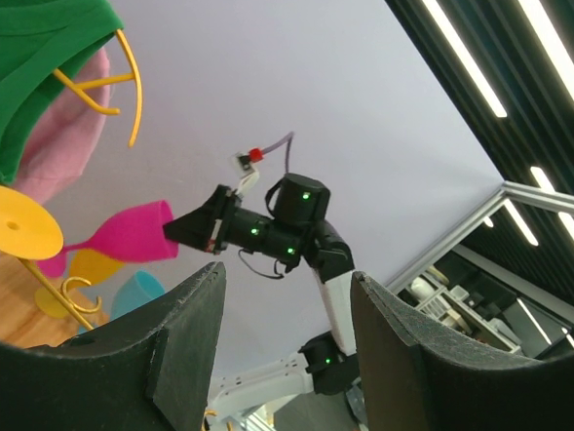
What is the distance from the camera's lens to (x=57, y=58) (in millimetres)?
350

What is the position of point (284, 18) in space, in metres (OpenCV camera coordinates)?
(-0.006, -0.412, 0.800)

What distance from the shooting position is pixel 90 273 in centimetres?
72.4

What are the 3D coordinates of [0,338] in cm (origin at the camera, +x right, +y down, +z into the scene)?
(-45.8, 19.7, 59.7)

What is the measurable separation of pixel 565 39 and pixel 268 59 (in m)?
1.93

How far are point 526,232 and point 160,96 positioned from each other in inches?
165.68

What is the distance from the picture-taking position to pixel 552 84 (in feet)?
7.48

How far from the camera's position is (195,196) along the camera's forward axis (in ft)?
2.87

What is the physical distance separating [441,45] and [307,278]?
269.7 centimetres

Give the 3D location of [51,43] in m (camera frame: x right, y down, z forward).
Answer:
(-0.216, -0.158, 0.349)

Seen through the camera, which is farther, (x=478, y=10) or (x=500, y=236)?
(x=500, y=236)

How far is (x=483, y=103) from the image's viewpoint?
3.00 m

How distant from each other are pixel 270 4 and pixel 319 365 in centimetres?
71.5

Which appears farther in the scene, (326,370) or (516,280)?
(516,280)

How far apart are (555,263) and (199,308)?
191.54 inches

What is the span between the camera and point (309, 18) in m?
0.81

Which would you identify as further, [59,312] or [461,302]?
[461,302]

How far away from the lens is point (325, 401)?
402.9cm

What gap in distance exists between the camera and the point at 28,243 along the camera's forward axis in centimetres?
27.9

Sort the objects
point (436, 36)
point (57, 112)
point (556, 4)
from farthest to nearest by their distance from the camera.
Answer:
1. point (436, 36)
2. point (556, 4)
3. point (57, 112)

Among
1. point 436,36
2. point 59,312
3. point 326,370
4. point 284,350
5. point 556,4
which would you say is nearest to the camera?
point 326,370

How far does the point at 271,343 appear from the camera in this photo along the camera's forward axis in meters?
1.00

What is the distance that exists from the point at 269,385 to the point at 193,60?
2.154 ft
